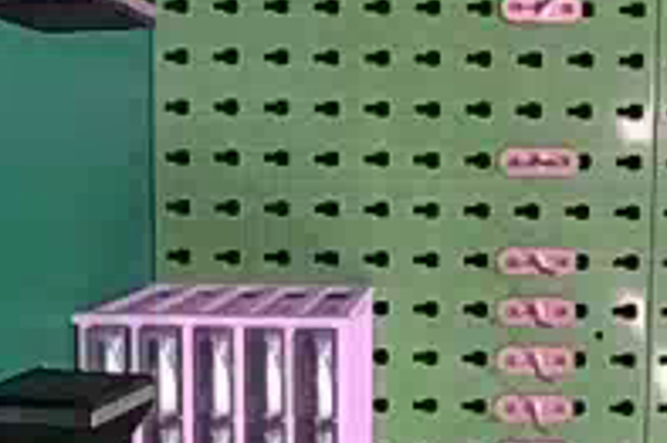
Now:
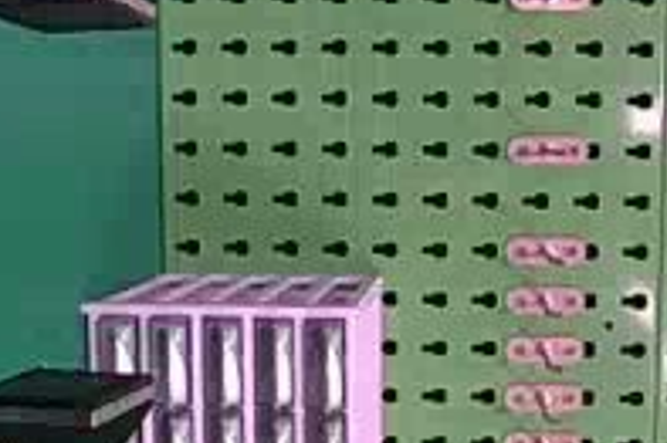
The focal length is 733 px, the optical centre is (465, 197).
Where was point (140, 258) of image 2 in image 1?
[133, 264]
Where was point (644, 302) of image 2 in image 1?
[635, 312]
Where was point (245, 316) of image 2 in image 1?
[236, 326]
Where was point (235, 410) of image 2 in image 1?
[226, 421]
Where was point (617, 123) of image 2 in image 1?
[608, 134]
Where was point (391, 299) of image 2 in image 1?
[382, 308]
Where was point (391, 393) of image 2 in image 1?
[382, 404]
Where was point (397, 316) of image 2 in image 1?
[389, 326]
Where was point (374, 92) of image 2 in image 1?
[366, 102]
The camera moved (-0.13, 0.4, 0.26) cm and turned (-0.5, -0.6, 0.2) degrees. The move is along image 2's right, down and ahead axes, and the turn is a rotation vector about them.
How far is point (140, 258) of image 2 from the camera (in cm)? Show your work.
In image 1: (133, 264)
Lens distortion: small
Corrected for the turn = (133, 264) rotated by (0.5, 0.6, -0.2) degrees = (143, 258)
Disparity in x = 143 - 140 = 3 px, too small to triangulate
Depth ≈ 68.8 cm
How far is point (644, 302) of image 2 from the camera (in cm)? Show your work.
In image 1: (635, 312)
Lens distortion: small
Corrected for the turn = (635, 312) rotated by (0.5, 0.6, -0.2) degrees = (643, 305)
Disparity in y = 305 - 302 = 3 px, too small to triangulate
Depth ≈ 77.3 cm
